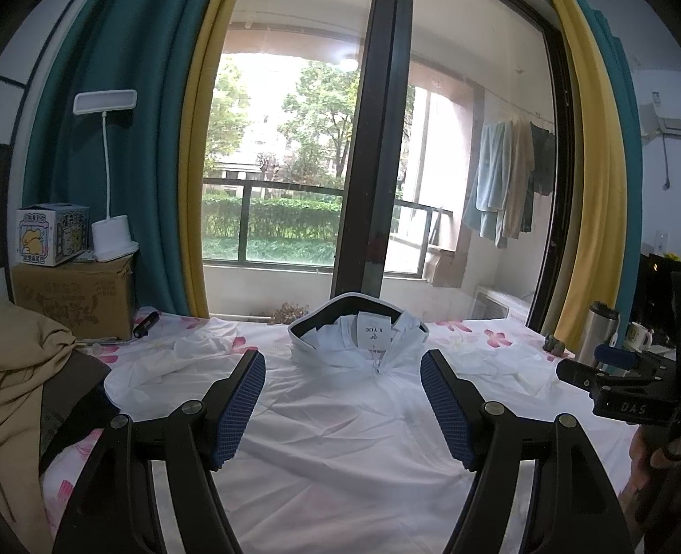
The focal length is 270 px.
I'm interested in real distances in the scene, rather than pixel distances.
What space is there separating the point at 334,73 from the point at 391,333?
689mm

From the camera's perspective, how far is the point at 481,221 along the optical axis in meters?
1.542

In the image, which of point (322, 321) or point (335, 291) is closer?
point (322, 321)

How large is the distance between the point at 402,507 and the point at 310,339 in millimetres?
300

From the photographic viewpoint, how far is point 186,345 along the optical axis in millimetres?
410

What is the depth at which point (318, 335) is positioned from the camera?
1.583ft

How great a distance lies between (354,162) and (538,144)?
1.415m

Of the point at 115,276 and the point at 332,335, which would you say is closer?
the point at 115,276

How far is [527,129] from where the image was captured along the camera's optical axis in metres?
1.132

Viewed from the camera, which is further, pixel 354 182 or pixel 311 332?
pixel 354 182

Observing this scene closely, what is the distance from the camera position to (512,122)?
3.765 feet

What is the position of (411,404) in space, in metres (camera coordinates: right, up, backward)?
(0.103, -0.185, -0.359)

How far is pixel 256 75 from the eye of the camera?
1.952 ft

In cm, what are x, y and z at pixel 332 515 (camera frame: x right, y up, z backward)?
(-0.8, -21.3, -17.6)

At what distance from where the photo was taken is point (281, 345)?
48.6cm

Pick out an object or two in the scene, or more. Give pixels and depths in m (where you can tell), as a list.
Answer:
- printed carton [51, 234]
- cardboard box [71, 296]
- white desk lamp [111, 238]: 0.411 m

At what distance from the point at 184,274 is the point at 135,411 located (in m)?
0.290

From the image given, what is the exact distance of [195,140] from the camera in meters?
0.374
